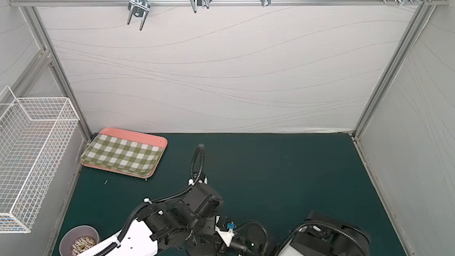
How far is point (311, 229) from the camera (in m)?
0.60
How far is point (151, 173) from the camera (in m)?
1.10
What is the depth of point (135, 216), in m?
0.52
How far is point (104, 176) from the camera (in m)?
1.10
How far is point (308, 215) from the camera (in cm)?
59.7
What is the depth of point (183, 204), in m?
0.58
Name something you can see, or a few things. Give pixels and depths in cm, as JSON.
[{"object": "green white checkered cloth", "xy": [115, 154], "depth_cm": 116.2}, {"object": "pink plastic tray", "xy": [124, 134], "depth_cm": 123.2}]
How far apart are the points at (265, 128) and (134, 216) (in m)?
0.86
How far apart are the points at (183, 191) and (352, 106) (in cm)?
91.1
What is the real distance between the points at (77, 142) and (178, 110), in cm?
45.9
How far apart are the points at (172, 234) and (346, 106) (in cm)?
98.4
